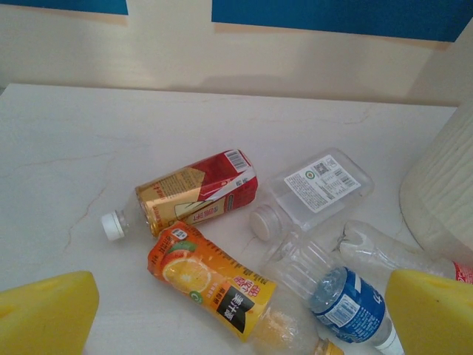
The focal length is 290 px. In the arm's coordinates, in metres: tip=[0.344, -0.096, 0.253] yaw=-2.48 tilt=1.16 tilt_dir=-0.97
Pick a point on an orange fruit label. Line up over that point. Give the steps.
Orange fruit label: at (185, 260)
Going straight down, the gripper lands: below the image
Error right in the image: about -0.031 m
Error up in the image: about 0.085 m
Image right, in the arm's axes = (cos(yaw), sin(yaw)) = (cos(-2.48), sin(-2.48)) = (-0.789, -0.614)
Image up, in the arm's axes = (-sin(yaw), cos(yaw)) = (0.614, -0.789)
Move = error right * image right + error up * image up = -0.031 * (-0.789, -0.614) + 0.085 * (0.614, -0.789) = (0.077, -0.048) m
New position = tip + move = (0.344, -0.096) + (0.077, -0.048) = (0.421, -0.144) m
Length of the move = sqrt(0.077^2 + (-0.048)^2) = 0.091 m
Lined up before the move (within 0.02 m)? 0.091 >= 0.02, so no
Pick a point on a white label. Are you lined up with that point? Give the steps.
White label: at (322, 183)
Going straight down, the gripper lands: below the image
Error right in the image: about 0.130 m
Error up in the image: about 0.201 m
Image right, in the arm's axes = (cos(yaw), sin(yaw)) = (cos(-2.48), sin(-2.48)) = (-0.789, -0.614)
Image up, in the arm's axes = (-sin(yaw), cos(yaw)) = (0.614, -0.789)
Move = error right * image right + error up * image up = 0.130 * (-0.789, -0.614) + 0.201 * (0.614, -0.789) = (0.021, -0.238) m
New position = tip + move = (0.344, -0.096) + (0.021, -0.238) = (0.365, -0.334) m
Length of the move = sqrt(0.021^2 + (-0.238)^2) = 0.239 m
Lined up (within 0.02 m)? 0.239 >= 0.02, so no
